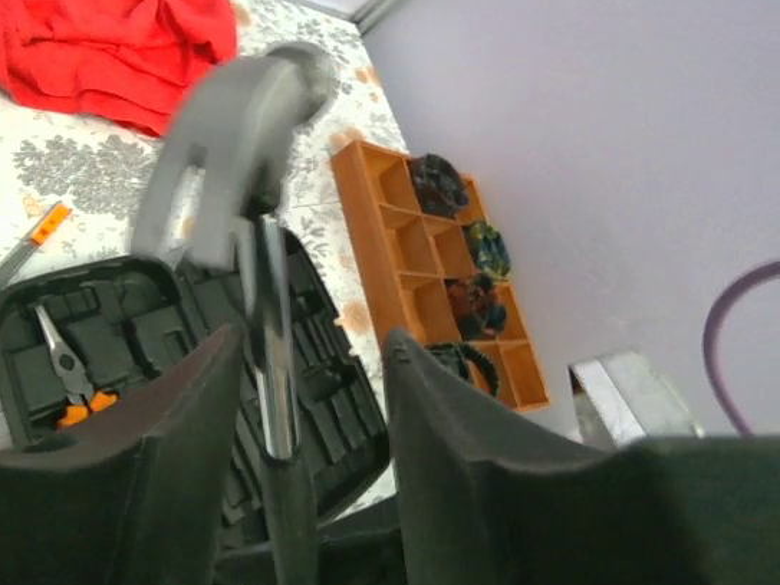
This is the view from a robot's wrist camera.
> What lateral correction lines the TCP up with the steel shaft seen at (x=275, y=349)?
7 mm left
